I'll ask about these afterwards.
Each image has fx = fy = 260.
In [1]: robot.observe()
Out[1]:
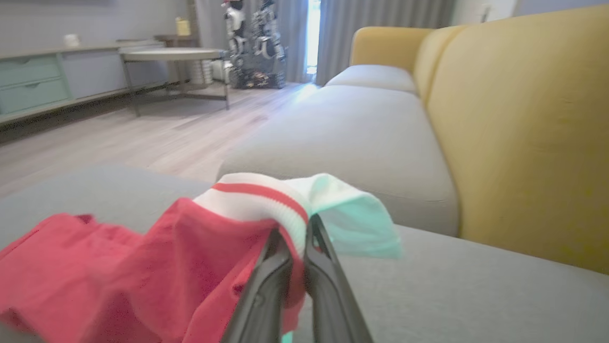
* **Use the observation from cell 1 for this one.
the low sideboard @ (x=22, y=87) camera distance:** 1.59 m
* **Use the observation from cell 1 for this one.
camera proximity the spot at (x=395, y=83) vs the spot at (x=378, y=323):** the spot at (x=378, y=323)
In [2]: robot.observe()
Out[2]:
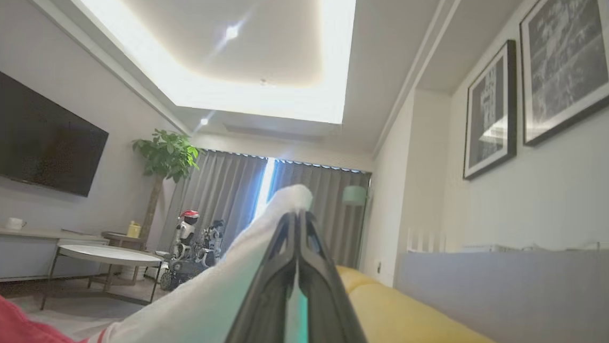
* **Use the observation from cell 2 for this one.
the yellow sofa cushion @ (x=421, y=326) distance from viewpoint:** 0.57 m
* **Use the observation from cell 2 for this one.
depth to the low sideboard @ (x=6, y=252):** 1.67 m
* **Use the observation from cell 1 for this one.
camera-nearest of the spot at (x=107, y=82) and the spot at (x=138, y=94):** the spot at (x=107, y=82)
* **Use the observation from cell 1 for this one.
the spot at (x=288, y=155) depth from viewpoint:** 0.64 m
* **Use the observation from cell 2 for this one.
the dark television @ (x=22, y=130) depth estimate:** 1.97 m
